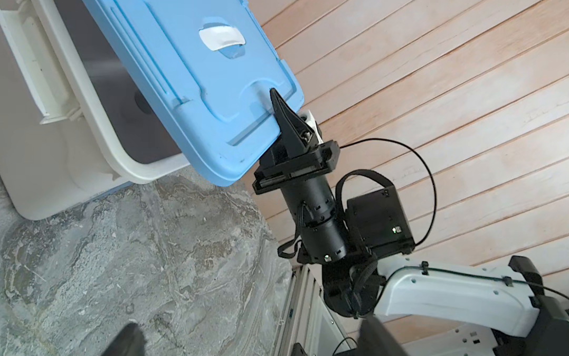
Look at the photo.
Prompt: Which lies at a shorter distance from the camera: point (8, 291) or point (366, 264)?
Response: Point (8, 291) sits closer.

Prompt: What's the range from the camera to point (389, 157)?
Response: Roughly 81.3 cm from the viewpoint.

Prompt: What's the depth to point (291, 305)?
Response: I'd estimate 79.6 cm.

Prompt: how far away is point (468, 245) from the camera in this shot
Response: Around 85.3 cm.

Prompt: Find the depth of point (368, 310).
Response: It's about 45.1 cm away.

